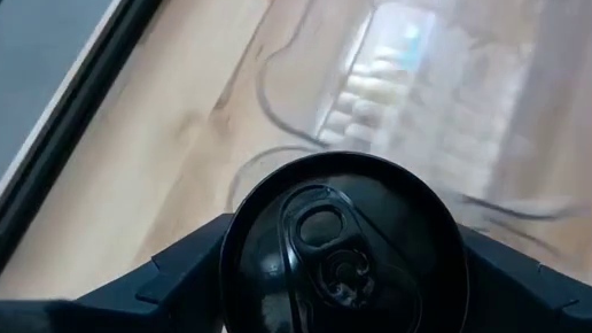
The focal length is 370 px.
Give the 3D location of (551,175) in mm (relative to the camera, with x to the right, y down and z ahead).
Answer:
(189, 6, 270)

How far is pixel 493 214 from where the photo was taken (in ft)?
0.880

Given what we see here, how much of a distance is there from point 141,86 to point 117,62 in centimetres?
3.1

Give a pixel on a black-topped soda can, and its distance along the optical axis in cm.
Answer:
(343, 263), 8.0 cm

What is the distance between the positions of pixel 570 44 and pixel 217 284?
1.114 ft

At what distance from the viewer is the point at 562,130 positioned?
277 mm

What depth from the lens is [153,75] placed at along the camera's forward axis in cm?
32.5

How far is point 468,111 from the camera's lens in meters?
0.288

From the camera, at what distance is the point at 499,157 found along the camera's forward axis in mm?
277

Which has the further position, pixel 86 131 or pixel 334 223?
pixel 86 131

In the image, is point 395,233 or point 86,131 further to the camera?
point 86,131

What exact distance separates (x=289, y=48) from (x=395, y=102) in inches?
3.95

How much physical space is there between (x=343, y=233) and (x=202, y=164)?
0.236m

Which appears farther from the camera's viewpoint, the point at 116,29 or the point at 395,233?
the point at 116,29

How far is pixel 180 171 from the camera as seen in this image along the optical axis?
0.301 metres

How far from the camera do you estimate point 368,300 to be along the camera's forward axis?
7.8cm

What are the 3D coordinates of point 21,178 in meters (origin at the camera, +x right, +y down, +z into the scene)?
(-0.221, 0.010, 0.299)

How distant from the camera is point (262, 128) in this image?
0.303m
